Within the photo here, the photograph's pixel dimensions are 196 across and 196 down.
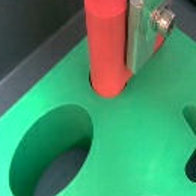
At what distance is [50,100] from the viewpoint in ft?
0.52

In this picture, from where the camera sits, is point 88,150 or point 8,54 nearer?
point 88,150

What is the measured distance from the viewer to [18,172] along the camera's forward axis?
0.15 meters

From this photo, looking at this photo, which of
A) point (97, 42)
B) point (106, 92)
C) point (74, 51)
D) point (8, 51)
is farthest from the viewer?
point (8, 51)

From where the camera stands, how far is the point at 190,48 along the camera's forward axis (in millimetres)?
172

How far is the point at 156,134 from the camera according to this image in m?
0.14

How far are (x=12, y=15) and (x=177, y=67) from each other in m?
0.15

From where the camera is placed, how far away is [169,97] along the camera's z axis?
0.15m

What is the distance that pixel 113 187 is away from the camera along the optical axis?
128mm

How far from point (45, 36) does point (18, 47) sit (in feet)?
0.10

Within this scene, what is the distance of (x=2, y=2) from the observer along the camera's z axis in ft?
0.69

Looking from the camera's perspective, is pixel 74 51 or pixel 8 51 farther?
pixel 8 51

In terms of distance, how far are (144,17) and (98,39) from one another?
0.03 meters

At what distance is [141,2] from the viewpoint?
0.11m

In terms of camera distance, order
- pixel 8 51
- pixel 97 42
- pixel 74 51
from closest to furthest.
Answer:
pixel 97 42
pixel 74 51
pixel 8 51

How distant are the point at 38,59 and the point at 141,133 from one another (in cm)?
13.8

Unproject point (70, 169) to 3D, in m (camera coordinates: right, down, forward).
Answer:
(-0.022, 0.043, 0.190)

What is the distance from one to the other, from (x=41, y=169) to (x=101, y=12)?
114mm

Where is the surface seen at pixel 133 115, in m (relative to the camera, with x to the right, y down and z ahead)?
(0.022, 0.008, 0.148)

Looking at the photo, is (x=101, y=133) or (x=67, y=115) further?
(x=67, y=115)

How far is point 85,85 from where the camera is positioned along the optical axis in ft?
0.53

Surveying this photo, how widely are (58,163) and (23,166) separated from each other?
0.138ft

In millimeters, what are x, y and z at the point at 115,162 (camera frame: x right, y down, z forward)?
(10, 27, 135)
